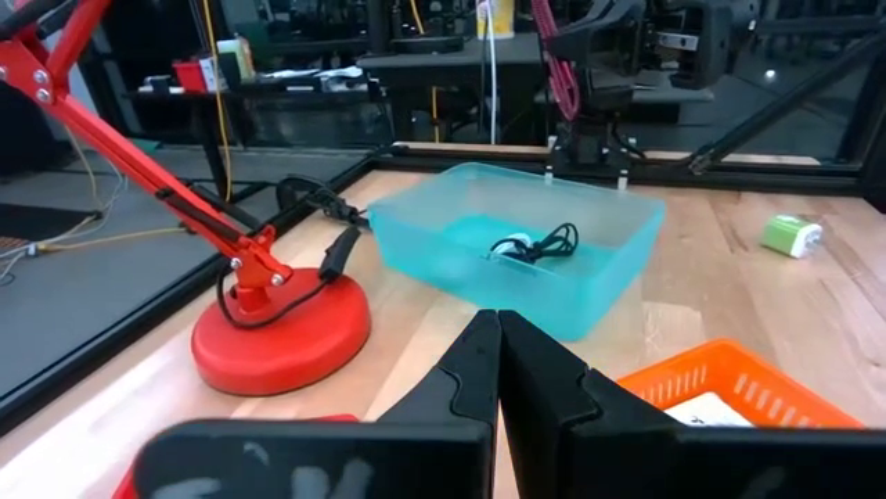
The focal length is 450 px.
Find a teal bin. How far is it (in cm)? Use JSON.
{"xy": [558, 284], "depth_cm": 34.3}
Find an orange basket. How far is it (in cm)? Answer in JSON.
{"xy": [715, 368], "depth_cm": 27.6}
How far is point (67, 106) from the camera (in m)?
0.331
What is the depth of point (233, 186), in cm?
316.7
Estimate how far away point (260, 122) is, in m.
3.720
